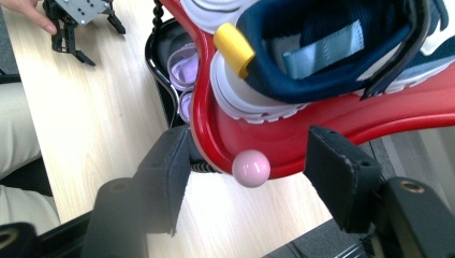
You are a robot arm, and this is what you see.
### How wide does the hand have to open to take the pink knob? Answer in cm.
3.0 centimetres.

